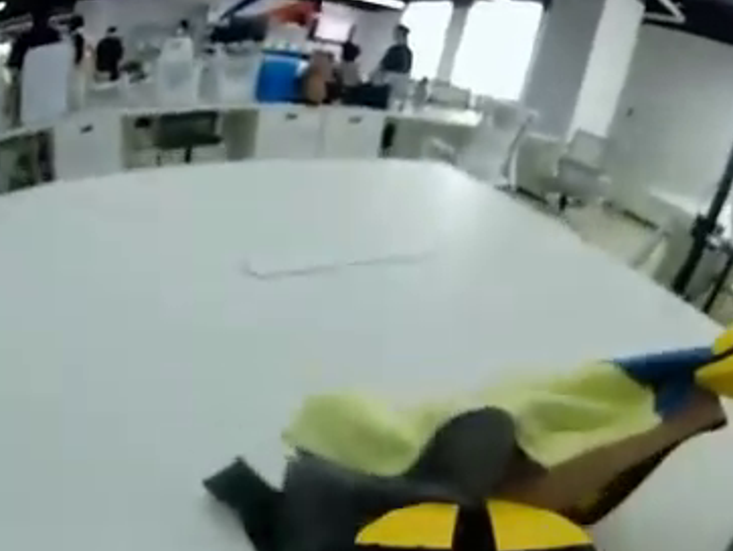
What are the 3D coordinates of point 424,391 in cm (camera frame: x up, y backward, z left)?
(-11.2, -40.2, -5.4)

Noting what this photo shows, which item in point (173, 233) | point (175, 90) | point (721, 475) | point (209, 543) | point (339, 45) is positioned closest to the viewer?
point (209, 543)

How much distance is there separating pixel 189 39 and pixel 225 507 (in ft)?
20.948

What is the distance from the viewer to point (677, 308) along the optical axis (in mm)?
647

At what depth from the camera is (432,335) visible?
0.490 m

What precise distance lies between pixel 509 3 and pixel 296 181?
6.631 m

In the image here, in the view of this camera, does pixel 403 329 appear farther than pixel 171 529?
Yes

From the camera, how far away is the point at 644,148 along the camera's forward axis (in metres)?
4.219

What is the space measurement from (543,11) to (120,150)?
19.099ft

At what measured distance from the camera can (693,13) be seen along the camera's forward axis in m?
3.197

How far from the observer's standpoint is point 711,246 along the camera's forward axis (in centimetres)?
74.2

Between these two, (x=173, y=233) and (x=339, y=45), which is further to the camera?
(x=339, y=45)

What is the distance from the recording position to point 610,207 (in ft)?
15.671

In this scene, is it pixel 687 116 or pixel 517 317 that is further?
pixel 687 116

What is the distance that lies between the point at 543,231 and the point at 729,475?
67.8cm

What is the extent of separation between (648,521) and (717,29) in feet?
17.948

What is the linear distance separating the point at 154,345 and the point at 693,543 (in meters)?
0.555

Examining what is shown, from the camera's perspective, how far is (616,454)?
5.69 inches

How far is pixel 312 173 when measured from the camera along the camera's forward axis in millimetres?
1037

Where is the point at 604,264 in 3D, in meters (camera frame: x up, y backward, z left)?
(0.031, -0.783, -0.481)

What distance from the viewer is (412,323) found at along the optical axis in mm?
509

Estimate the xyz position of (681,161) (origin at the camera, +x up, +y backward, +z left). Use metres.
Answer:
(1.437, -3.824, -3.471)

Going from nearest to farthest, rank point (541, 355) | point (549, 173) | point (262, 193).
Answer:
point (541, 355) < point (262, 193) < point (549, 173)
